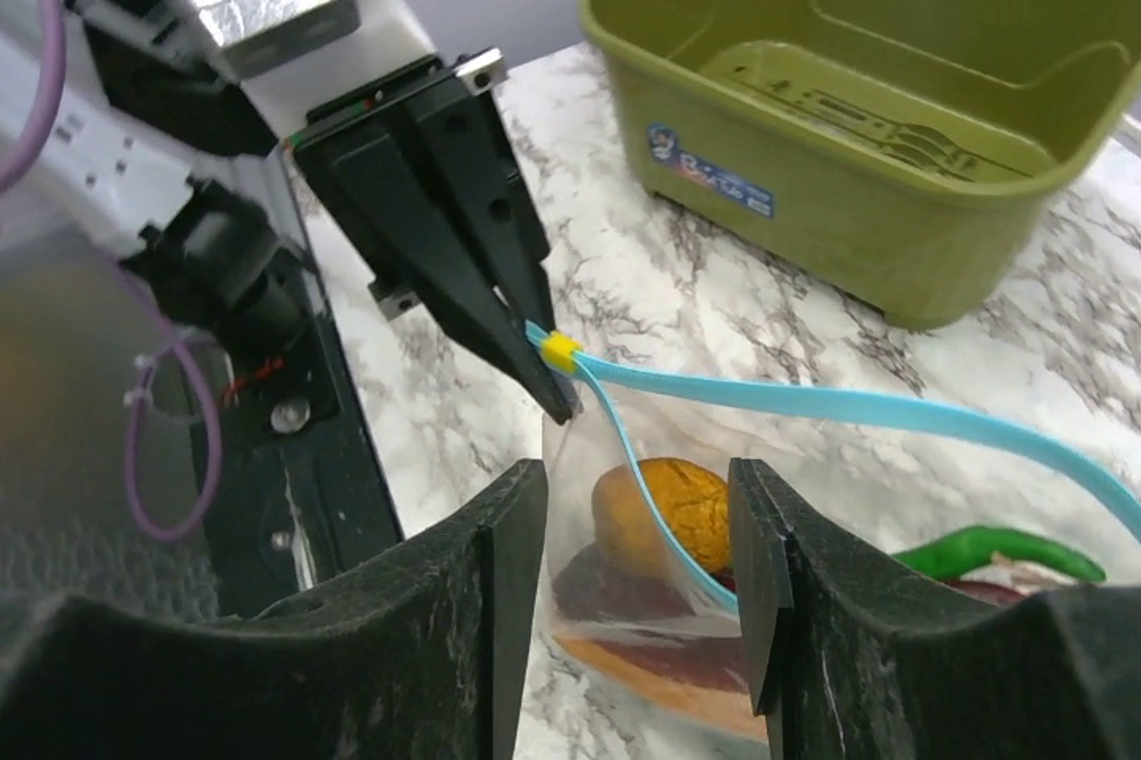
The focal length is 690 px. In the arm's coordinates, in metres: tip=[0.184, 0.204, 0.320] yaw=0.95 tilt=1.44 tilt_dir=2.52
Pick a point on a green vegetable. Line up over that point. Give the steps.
Green vegetable: at (948, 558)
Where the gripper would land: (676, 643)
Gap right in the image ≈ 0.110 m
Gap up in the image ≈ 0.020 m
Image right, in the arm's axes = (cos(yaw), sin(yaw)) = (cos(0.95), sin(0.95)) = (0.582, 0.813)
Image up, in the arm's axes = (-sin(yaw), cos(yaw)) = (-0.813, 0.582)
Move = gap right × image right + gap up × image up = 0.110 × (0.582, 0.813) + 0.020 × (-0.813, 0.582) = (0.048, 0.101) m
Target = tip + move = (0.184, 0.204) + (0.048, 0.101) = (0.232, 0.305) m
Length of the move = √(0.048² + 0.101²) = 0.112 m
Lined up before the move (within 0.02 m)? 0.112 ≥ 0.02, so no
